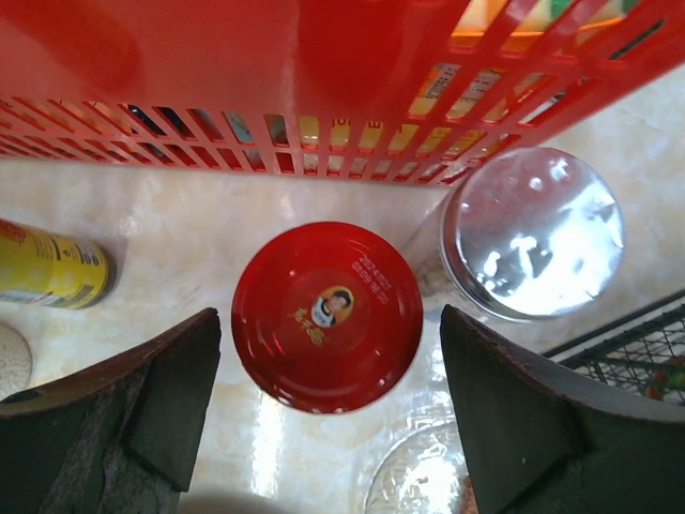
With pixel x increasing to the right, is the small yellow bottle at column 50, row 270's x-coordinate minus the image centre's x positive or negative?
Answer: negative
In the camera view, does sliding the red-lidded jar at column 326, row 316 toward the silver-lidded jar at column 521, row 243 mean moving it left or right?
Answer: right
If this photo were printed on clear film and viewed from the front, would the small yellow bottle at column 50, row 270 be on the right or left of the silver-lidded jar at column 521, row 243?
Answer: left
